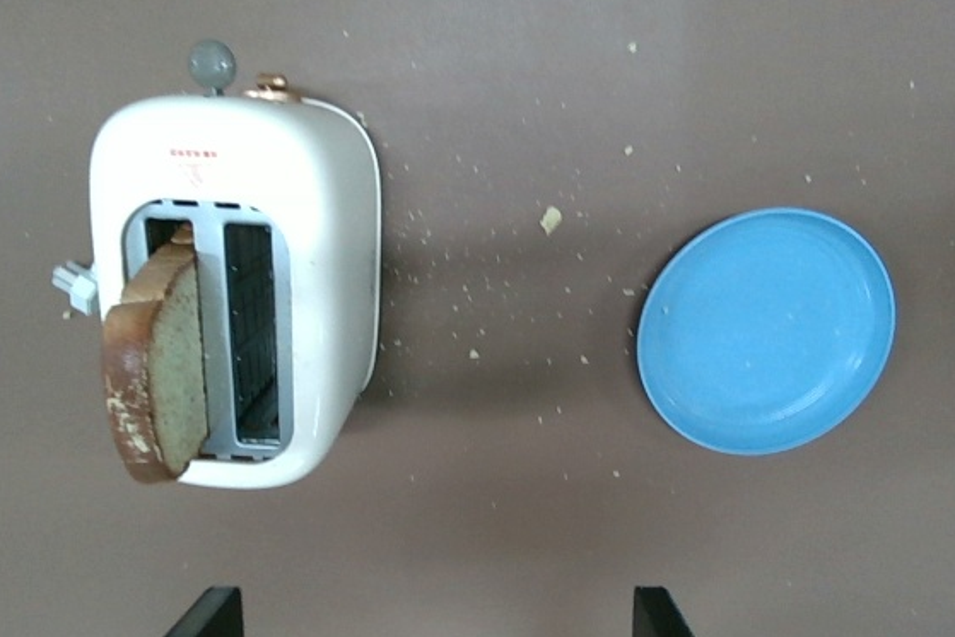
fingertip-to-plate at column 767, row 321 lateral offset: 0.235 meters right
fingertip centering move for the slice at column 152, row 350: 0.140 meters left; 0.050 meters up
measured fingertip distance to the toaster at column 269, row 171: 0.247 meters
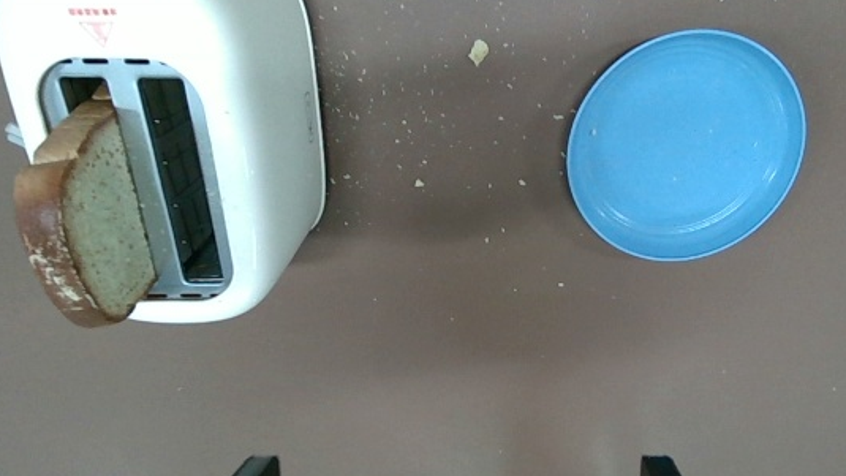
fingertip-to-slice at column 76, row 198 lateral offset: 0.200 meters left
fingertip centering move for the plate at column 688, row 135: 0.167 meters right; 0.117 meters up
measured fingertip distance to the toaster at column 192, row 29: 0.278 meters
